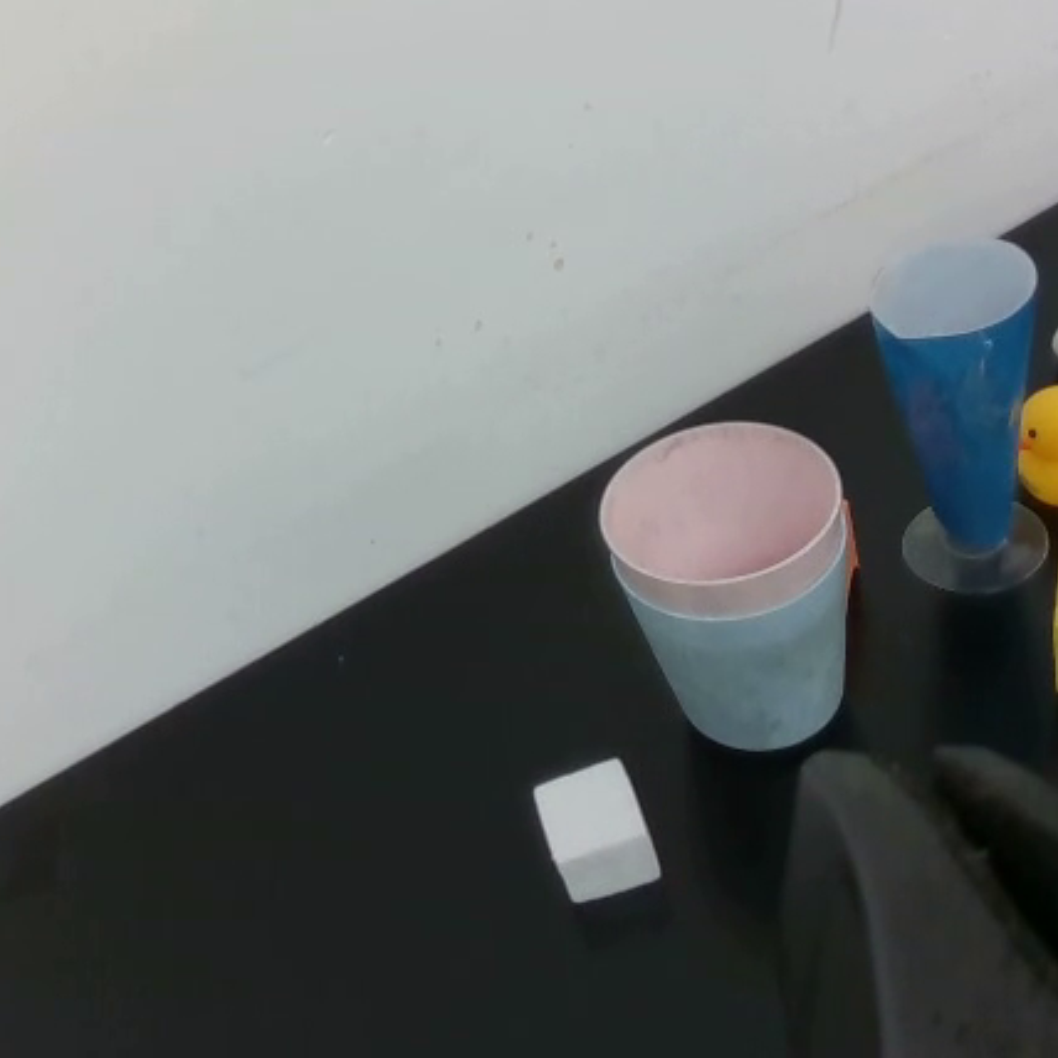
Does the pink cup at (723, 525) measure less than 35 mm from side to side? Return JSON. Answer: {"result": false}
